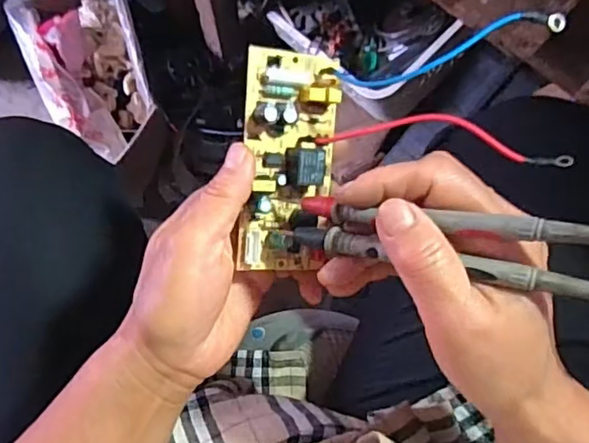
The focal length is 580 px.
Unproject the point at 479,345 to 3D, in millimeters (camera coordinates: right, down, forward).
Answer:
(74, 49, 235)

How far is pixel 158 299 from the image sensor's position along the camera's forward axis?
10.44 inches

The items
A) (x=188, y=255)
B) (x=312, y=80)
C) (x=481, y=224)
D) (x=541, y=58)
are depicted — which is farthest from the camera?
(x=541, y=58)

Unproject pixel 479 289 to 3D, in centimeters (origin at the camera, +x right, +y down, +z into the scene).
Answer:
(7.5, 2.8, 24.1)

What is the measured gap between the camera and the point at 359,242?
26.7cm

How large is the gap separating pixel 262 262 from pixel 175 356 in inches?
2.61

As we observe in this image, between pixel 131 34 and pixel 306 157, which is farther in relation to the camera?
pixel 131 34

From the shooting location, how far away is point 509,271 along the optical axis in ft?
0.781

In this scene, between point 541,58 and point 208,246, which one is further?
point 541,58

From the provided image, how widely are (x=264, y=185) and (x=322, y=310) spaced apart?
11.54 inches

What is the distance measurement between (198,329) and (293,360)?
256 millimetres

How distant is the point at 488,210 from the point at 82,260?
298mm

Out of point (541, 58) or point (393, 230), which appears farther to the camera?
point (541, 58)

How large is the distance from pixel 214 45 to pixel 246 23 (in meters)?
0.062

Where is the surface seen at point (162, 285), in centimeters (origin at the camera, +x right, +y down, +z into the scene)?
(-6.2, 3.0, 26.6)

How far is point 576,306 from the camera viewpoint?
699mm

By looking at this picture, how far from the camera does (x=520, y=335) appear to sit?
0.780ft

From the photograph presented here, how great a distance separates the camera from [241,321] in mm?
315

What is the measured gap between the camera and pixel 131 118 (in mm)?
982

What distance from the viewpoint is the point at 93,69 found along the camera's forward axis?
3.128 ft

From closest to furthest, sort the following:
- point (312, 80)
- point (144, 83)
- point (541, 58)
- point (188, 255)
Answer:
1. point (188, 255)
2. point (312, 80)
3. point (541, 58)
4. point (144, 83)

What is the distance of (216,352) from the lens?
0.301m

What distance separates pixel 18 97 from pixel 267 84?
97.3cm
